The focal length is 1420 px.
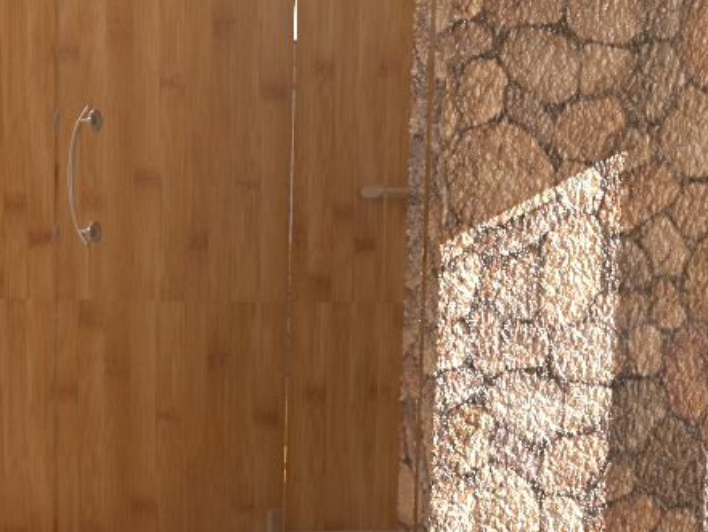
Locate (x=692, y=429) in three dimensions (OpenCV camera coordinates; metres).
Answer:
(0.62, 0.30, 2.61)

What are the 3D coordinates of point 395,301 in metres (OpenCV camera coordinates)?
(0.08, 0.07, 2.61)

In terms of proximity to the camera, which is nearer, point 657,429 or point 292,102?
point 657,429

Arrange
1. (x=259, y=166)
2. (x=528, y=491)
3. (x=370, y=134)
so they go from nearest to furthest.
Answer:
(x=528, y=491), (x=259, y=166), (x=370, y=134)

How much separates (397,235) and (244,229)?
0.89m

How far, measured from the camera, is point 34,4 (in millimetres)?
3495

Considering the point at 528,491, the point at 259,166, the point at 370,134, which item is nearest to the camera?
the point at 528,491

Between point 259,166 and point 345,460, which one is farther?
point 345,460

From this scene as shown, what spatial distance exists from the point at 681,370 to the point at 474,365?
397 millimetres

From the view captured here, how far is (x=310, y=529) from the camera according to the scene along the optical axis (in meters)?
3.73

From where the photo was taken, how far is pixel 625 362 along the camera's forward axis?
101 inches

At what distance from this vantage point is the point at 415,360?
249 cm

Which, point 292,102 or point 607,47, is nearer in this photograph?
point 607,47

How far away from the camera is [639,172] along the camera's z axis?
2.56 m

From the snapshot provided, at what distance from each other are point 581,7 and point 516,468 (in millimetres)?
808

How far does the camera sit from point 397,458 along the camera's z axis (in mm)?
2580

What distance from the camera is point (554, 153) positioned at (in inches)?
99.2

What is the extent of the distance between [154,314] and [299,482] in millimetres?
834

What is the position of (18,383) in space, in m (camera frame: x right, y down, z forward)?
(-0.84, 0.29, 3.51)

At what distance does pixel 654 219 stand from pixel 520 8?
441 mm

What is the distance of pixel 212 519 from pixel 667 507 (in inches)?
46.5

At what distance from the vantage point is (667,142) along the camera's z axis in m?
2.58

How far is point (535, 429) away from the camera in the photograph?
2533 mm
